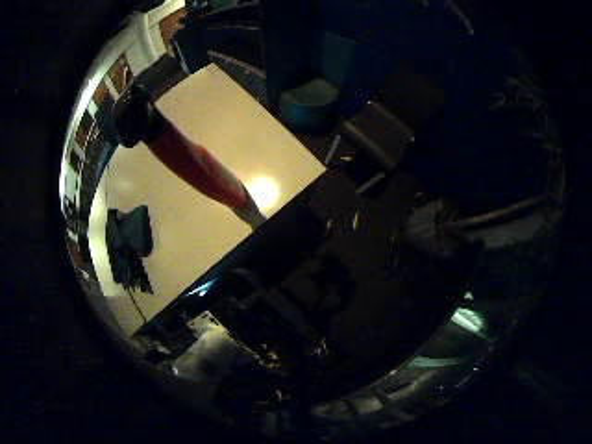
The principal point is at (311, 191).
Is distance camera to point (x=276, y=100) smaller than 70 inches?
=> yes
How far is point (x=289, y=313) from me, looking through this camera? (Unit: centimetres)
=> 64.8 centimetres, roughly.
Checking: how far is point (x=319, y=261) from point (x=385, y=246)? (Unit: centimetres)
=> About 62.2 centimetres apart.
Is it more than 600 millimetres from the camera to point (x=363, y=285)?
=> yes
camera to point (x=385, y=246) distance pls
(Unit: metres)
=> 1.119 metres or so.
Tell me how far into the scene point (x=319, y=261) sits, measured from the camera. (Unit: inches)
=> Looks like 40.3 inches.
